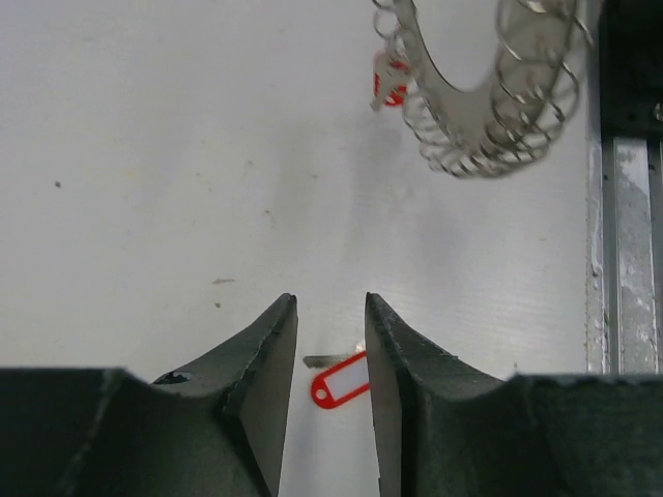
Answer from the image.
- With pixel x growing to the right, is the metal rail located at <626, 259>'s x-coordinate smaller or larger than the gripper's in the camera image?
- Larger.
- If a tool sweeps the keys located at <340, 380> leftward in the camera image, does the keys located at <340, 380> get closer to the metal rail located at <626, 259>?
- No.
